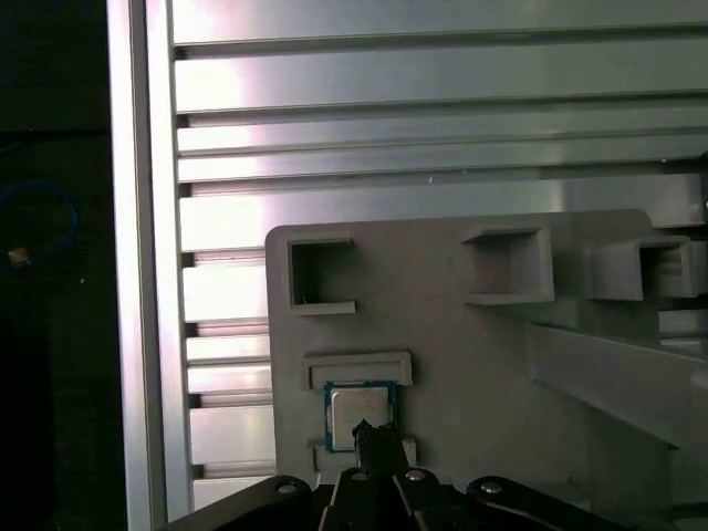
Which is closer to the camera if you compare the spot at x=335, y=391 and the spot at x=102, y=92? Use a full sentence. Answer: Between the spot at x=335, y=391 and the spot at x=102, y=92, the one more in the foreground is the spot at x=335, y=391.
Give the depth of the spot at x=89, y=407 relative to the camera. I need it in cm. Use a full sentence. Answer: Seen from the camera, the spot at x=89, y=407 lies at a depth of 108.6 centimetres.
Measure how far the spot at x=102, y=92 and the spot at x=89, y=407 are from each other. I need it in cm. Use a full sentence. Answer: A string stretched from the spot at x=102, y=92 to the spot at x=89, y=407 would measure 80.0 centimetres.
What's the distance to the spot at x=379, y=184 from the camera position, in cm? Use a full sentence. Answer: The range from the camera to the spot at x=379, y=184 is 25.1 centimetres.
